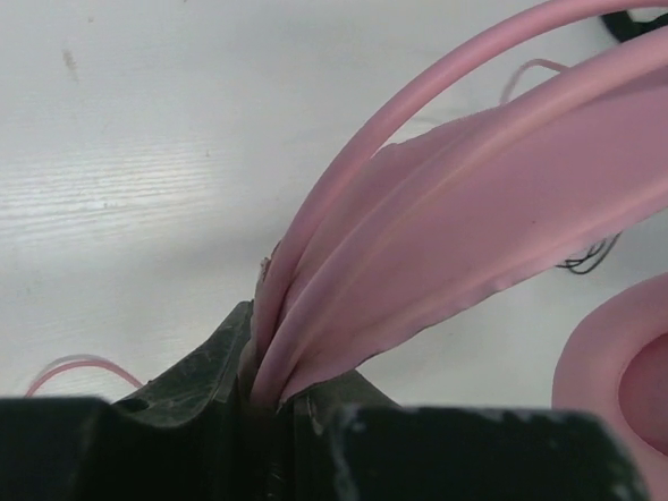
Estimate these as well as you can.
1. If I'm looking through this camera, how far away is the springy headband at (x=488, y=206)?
8.9 centimetres
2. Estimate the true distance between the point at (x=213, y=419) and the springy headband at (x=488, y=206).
5.8 centimetres
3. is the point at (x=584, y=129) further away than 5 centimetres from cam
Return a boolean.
true
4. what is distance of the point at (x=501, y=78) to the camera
50.7 centimetres
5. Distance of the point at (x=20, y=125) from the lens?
34.7 centimetres
